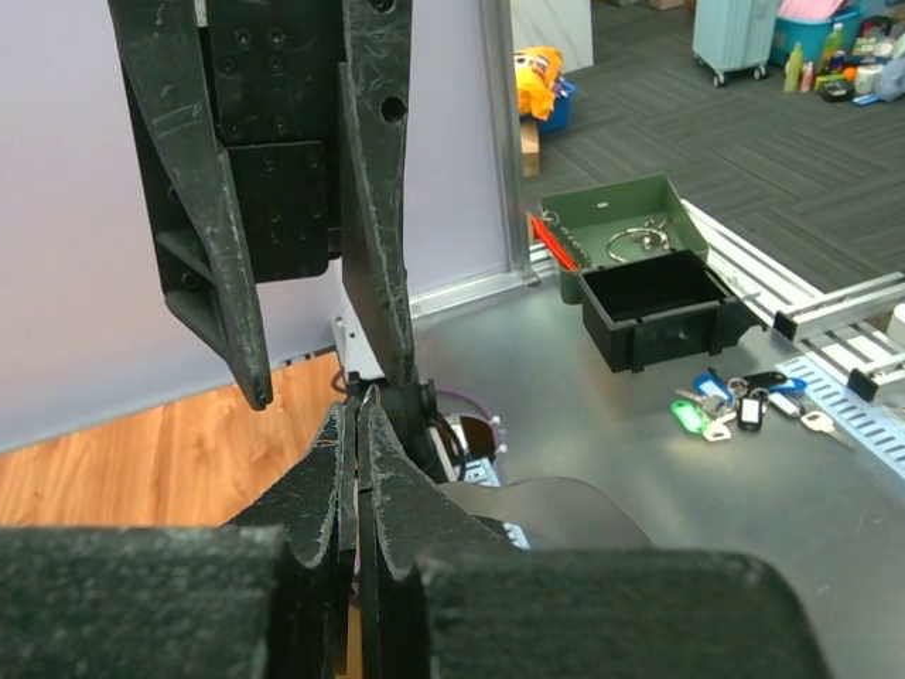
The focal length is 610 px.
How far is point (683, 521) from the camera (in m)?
0.57
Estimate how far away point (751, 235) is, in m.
2.19
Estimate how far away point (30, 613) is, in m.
0.03
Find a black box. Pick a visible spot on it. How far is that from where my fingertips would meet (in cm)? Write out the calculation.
Where the fingertips would meet: at (356, 417), depth ≈ 14.9 cm
Black box: at (673, 321), depth ≈ 67.8 cm
Ahead = object depth - fingertip depth = 67.8 - 14.9 = 52.9 cm
Right of the fingertips ≈ 34.9 cm
Down from the fingertips ≈ -4.4 cm
Distance = √(ahead² + right² + down²) = √(52.9² + 34.9² + (-4.4)²) = 63.5 cm
